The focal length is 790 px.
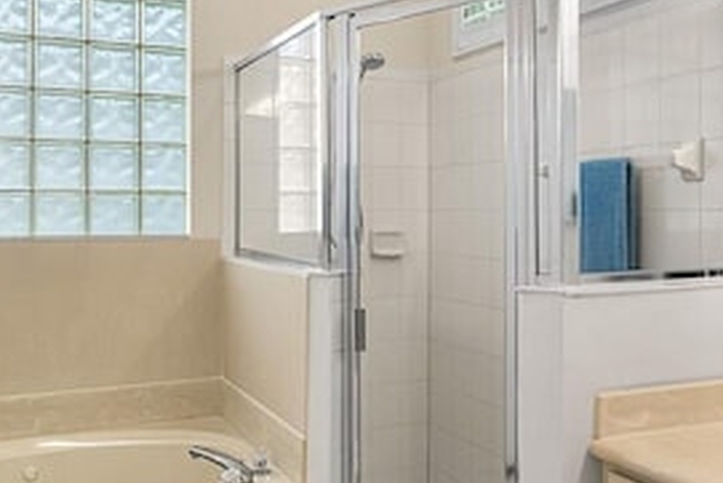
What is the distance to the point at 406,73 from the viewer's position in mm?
2290

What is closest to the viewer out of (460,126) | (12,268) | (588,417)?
(588,417)

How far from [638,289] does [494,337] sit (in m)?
0.41

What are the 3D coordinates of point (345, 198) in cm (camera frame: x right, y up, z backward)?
(-4, 13, -235)

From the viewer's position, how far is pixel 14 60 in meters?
2.98

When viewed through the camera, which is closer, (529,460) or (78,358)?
(529,460)

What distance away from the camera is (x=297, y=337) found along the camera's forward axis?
249 cm

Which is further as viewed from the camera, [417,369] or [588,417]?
[417,369]

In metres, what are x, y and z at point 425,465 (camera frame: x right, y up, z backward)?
(0.19, -0.65, -2.30)

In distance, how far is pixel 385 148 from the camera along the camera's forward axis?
2332mm

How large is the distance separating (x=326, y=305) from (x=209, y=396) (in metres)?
1.14

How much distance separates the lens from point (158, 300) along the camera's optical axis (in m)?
3.16

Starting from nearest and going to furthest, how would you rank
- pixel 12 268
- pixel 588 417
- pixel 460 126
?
pixel 588 417 → pixel 460 126 → pixel 12 268

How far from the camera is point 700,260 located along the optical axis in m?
2.00

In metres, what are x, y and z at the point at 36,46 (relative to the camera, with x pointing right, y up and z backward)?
(-1.22, 0.74, -3.00)

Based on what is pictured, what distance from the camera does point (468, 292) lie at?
2169 mm

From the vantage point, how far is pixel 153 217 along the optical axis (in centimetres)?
318

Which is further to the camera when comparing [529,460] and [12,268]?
[12,268]

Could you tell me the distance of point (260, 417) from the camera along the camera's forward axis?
2812 millimetres

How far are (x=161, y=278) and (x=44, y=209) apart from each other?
0.51 m

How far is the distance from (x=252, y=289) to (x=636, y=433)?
4.97 feet

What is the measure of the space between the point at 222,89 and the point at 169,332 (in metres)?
1.00

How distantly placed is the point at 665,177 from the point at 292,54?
132cm
